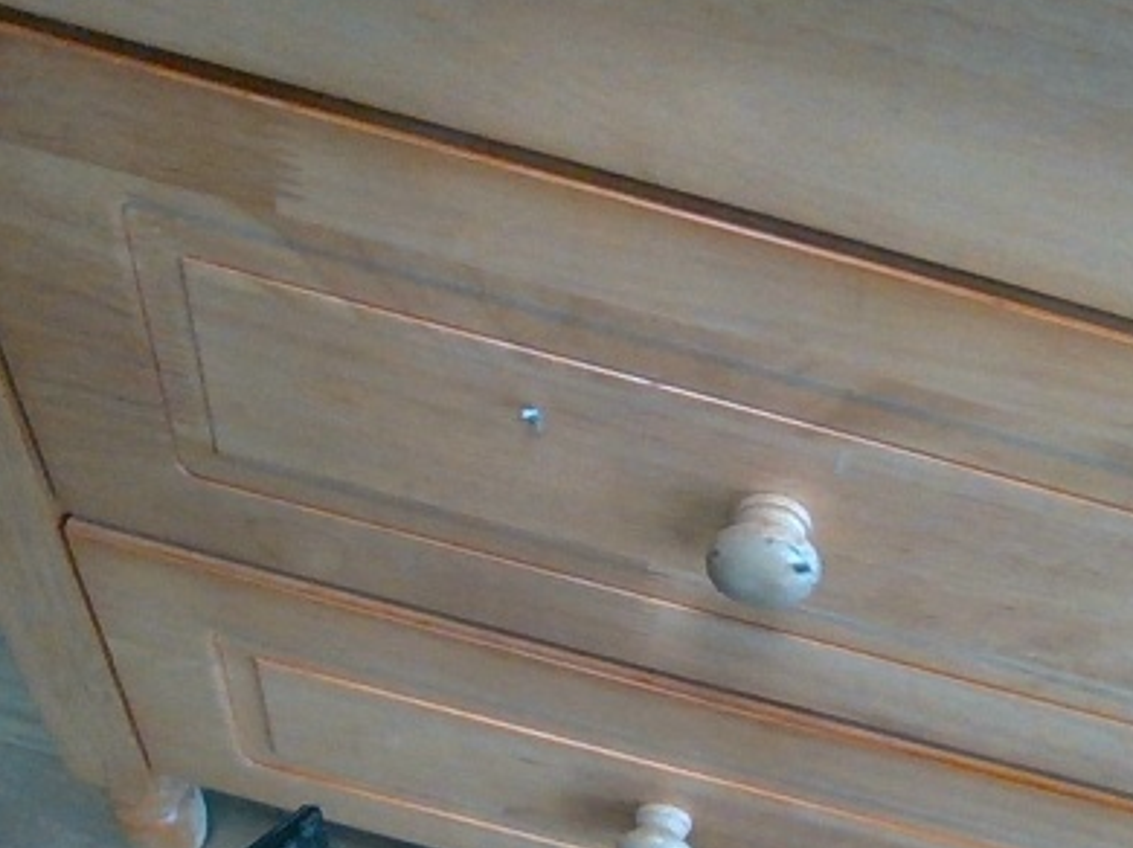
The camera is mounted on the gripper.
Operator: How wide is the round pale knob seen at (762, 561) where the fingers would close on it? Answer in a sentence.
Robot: The round pale knob seen at (762, 561) has a width of 2.2cm.
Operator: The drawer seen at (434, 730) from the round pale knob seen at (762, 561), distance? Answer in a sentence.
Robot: The actual distance between the drawer seen at (434, 730) and the round pale knob seen at (762, 561) is close to 16.1cm.
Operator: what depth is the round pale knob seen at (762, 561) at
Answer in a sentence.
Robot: From the lens, the round pale knob seen at (762, 561) is about 24.5cm away.
